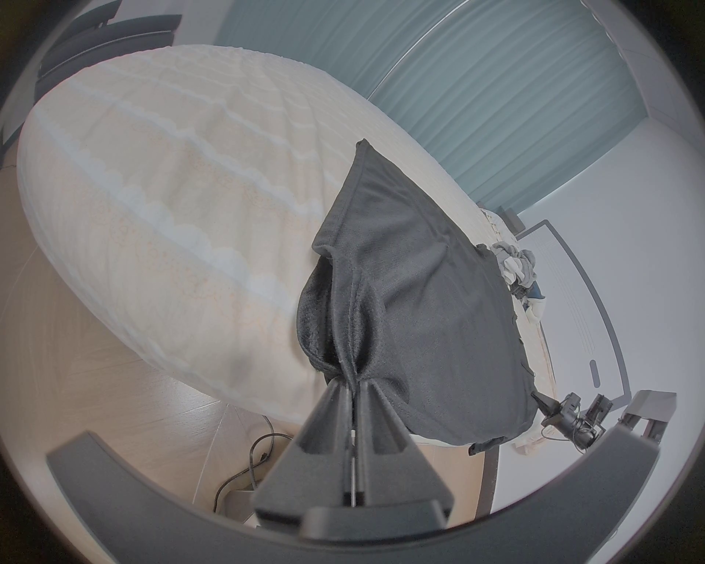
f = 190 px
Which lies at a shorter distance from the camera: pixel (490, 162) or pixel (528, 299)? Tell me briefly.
Pixel (528, 299), I think.
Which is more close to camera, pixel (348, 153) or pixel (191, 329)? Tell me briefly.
Should be pixel (191, 329).
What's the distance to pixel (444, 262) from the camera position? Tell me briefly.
Roughly 26.6 cm from the viewpoint.
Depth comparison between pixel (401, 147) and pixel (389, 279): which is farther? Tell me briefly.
Pixel (401, 147) is further away.
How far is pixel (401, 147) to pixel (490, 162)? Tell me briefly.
My estimate is 138.1 cm.
